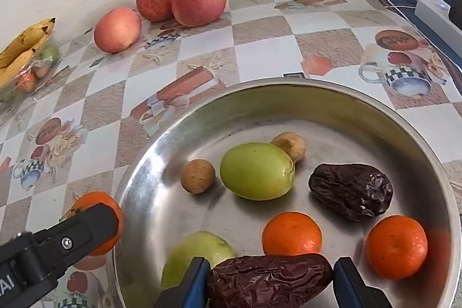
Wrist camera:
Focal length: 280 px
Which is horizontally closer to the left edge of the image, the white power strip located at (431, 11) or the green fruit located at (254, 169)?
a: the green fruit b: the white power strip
a
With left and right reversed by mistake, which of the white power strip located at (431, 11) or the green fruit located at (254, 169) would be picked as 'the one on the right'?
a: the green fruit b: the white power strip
a
